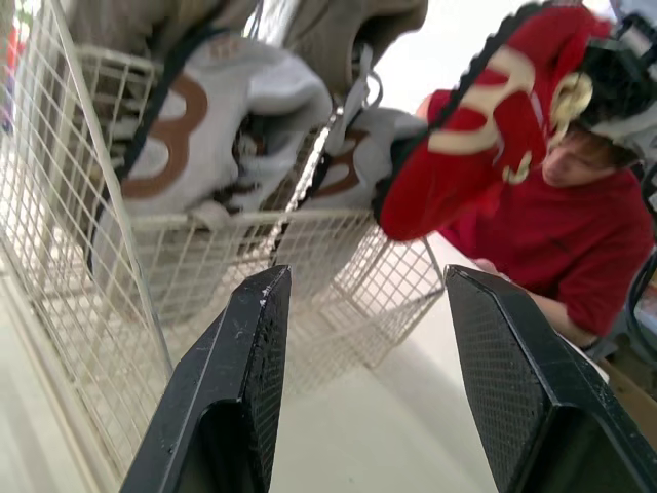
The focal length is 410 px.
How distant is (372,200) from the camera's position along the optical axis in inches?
11.23

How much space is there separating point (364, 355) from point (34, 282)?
0.271m

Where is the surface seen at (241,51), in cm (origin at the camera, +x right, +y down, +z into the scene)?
(-4.0, -9.0, 18.5)

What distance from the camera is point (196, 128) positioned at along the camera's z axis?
0.175m

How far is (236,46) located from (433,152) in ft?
0.418

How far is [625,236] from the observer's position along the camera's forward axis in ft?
2.872

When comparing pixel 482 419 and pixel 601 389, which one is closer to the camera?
pixel 601 389

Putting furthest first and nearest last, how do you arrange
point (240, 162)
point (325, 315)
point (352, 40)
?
point (325, 315) → point (352, 40) → point (240, 162)

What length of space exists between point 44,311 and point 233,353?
0.256 metres

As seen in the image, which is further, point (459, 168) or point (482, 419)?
point (459, 168)

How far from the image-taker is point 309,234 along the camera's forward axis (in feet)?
0.907

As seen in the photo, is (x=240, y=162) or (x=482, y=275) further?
(x=240, y=162)

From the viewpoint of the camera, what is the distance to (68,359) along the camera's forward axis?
0.810 feet

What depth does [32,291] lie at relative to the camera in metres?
0.257

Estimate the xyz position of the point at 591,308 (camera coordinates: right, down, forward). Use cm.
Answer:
(59.4, 14.0, 90.1)

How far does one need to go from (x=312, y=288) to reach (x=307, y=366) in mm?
77

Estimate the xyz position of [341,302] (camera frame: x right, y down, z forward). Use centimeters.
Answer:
(1.2, 5.6, 40.5)

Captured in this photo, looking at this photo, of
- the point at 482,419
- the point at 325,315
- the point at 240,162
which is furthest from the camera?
the point at 325,315

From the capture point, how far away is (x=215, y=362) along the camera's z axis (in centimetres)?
6.4

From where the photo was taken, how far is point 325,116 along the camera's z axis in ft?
0.644

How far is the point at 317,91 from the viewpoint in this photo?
0.606 ft

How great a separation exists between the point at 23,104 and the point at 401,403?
0.350 metres

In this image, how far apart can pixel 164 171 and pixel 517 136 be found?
0.193m
